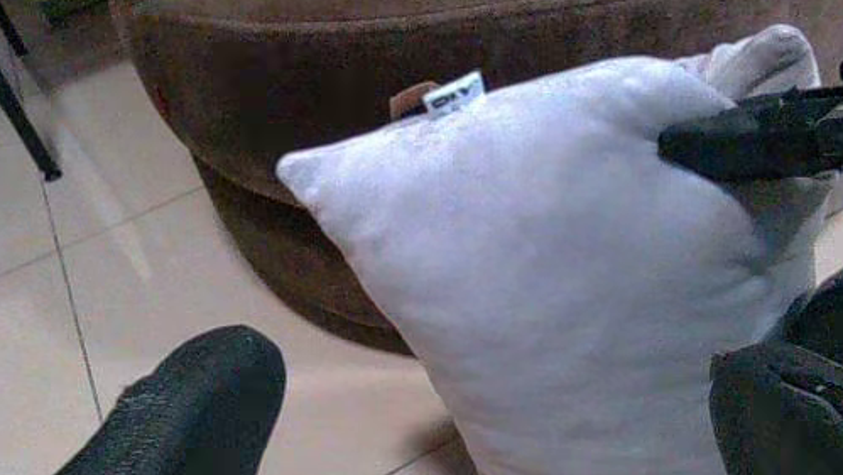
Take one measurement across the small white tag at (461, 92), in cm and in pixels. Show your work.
Physical span ≈ 3.0 cm
Opposite edges: (426, 109), (483, 83)
Apparent span = sqrt((483 - 426)^2 + (109 - 83)^2) = 63 px
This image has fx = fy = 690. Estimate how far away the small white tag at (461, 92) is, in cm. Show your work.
Depth = focal length * physical span / apparent span = 690 * 3.0 / 63 = 32.9 cm
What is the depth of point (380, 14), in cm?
39.9
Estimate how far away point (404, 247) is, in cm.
33.2
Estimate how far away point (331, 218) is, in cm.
34.3
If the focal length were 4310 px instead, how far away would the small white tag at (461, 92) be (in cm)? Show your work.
Depth = focal length * physical span / apparent span = 4310 * 3.0 / 63 = 205.2 cm
